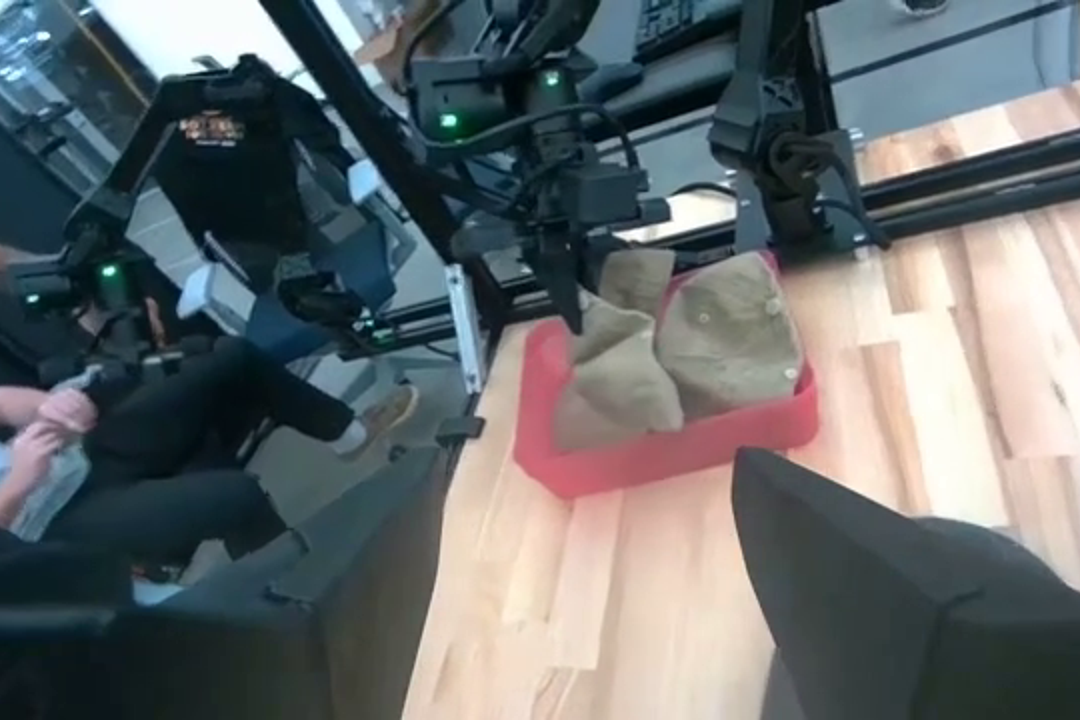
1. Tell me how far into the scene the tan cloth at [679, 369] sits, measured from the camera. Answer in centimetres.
Estimated at 53.1 cm.
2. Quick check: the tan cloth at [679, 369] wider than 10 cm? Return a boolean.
true
